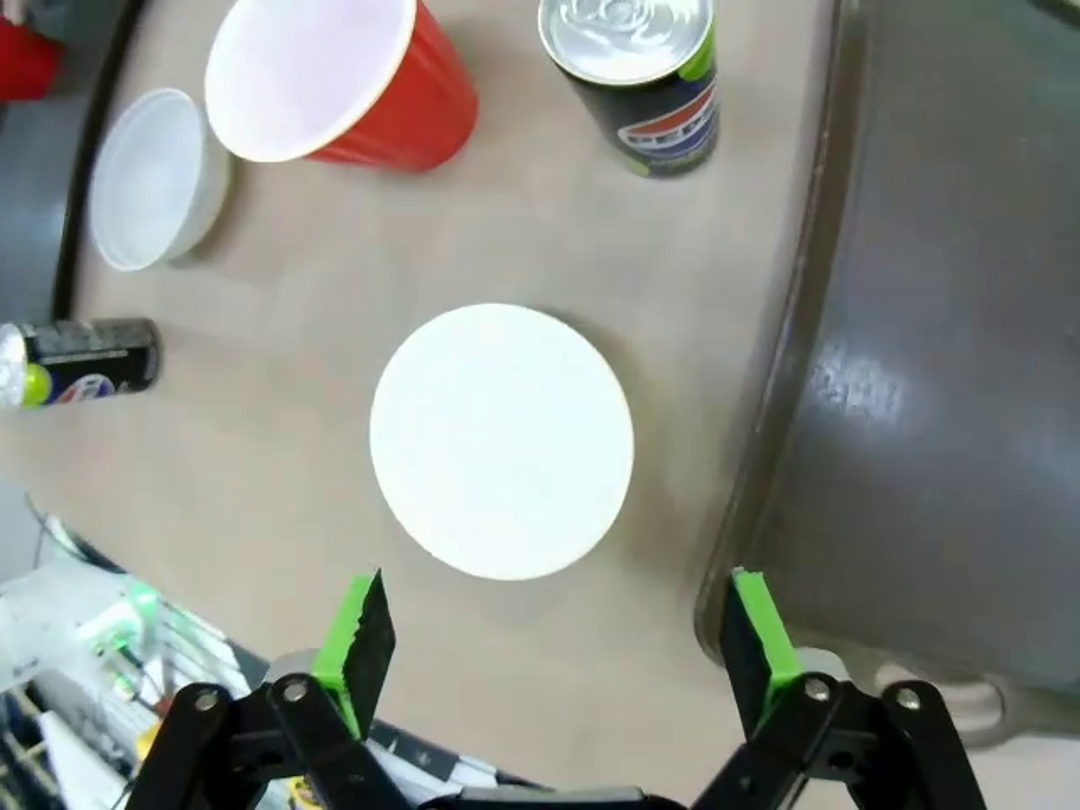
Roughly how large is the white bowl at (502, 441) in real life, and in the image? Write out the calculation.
Physical size ≈ 11.3 cm
Opposite edges: (502, 304), (502, 579)
Apparent size = 579 - 304 = 275 px
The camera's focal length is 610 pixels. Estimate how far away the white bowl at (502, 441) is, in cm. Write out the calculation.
Depth = focal length · physical size / apparent size = 610 · 11.3 / 275 = 25.1 cm
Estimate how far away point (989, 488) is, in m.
0.23
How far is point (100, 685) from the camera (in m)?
0.57
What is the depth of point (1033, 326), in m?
0.21
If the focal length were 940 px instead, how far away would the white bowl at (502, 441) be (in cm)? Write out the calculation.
Depth = focal length · physical size / apparent size = 940 · 11.3 / 275 = 38.6 cm
